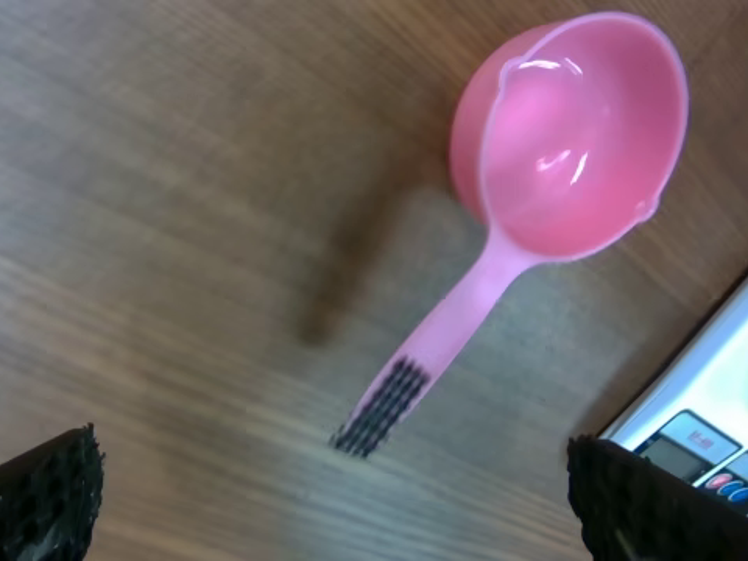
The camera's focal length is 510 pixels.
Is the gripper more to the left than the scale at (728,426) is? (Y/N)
Y.
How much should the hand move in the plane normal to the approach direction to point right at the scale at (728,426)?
8 inches to the right and 4 inches down.
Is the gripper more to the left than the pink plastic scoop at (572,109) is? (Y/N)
Y.
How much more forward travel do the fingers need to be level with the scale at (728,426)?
5 inches.
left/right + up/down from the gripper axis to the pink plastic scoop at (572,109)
3 inches to the right and 2 inches up.
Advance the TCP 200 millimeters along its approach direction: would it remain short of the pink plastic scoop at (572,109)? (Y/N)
N.
